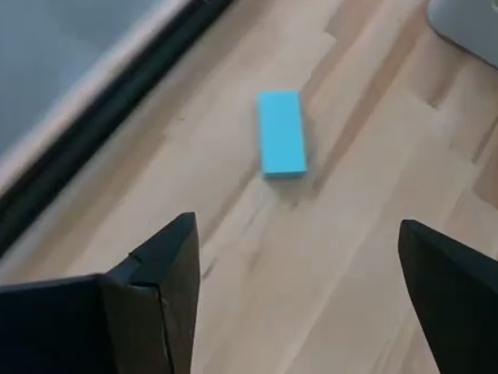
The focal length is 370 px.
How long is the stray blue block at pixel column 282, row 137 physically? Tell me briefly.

Probably 6.2 cm.

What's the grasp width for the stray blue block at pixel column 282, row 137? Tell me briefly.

About 3.0 cm, judging by the image.

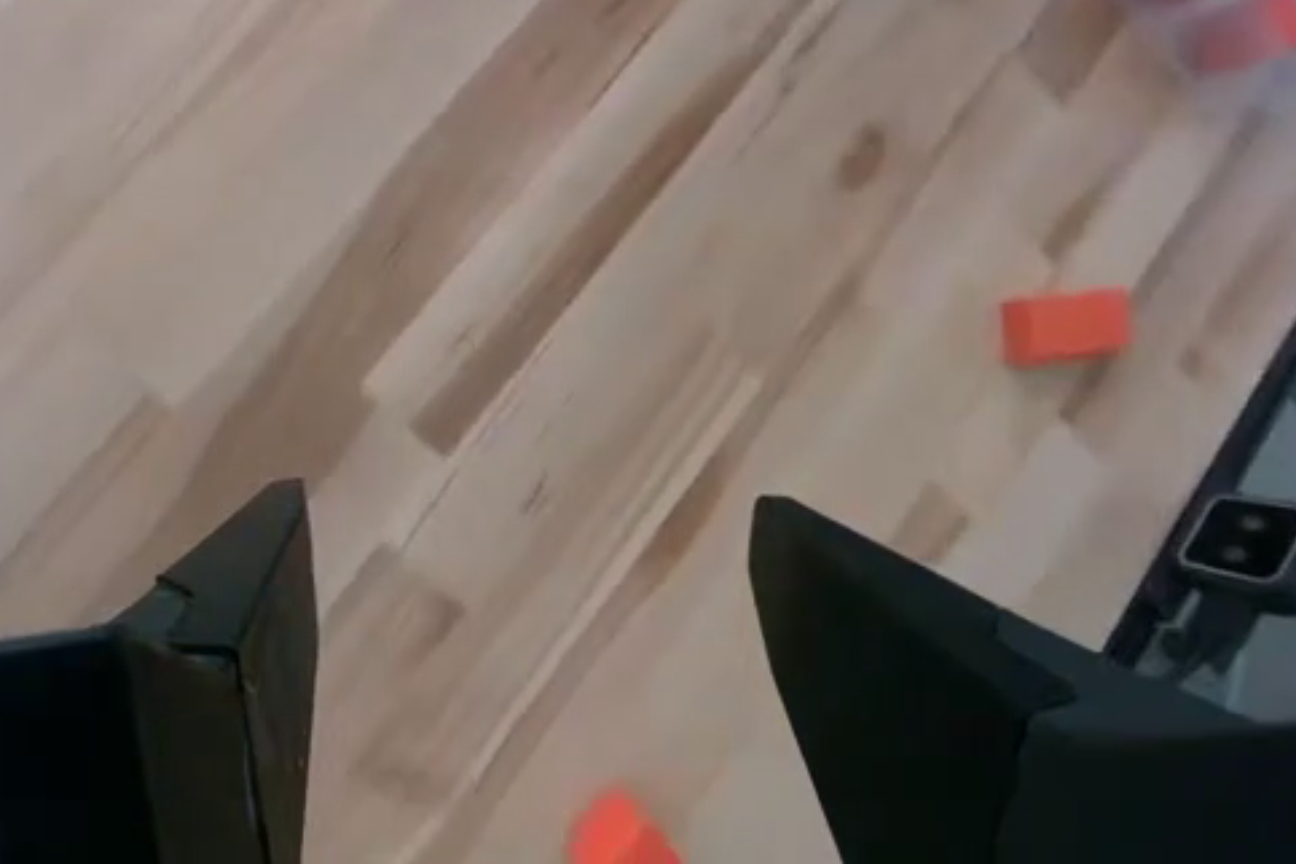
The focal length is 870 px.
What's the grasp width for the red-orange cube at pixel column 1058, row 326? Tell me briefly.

About 3.0 cm, judging by the image.

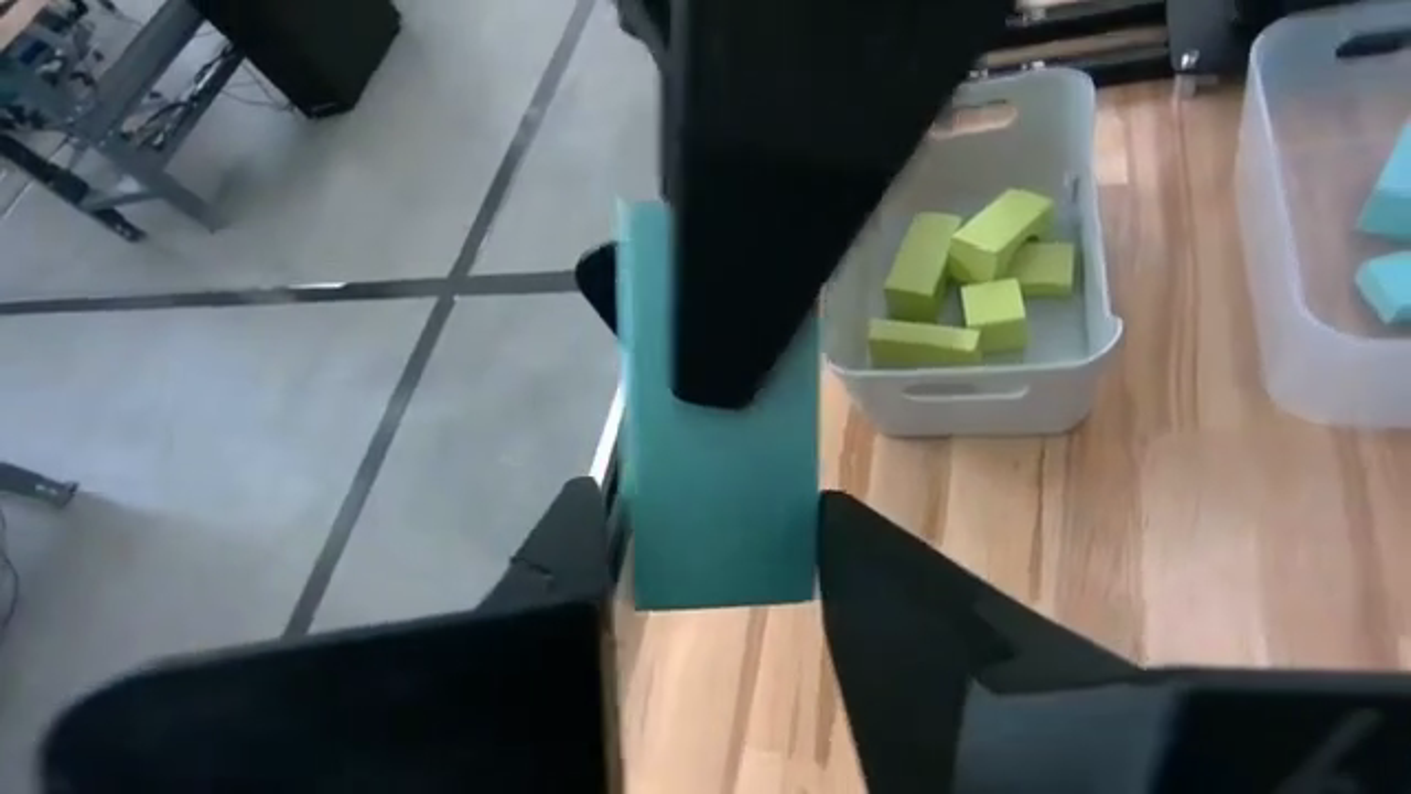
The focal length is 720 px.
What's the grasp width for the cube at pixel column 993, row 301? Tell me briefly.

About 3.0 cm, judging by the image.

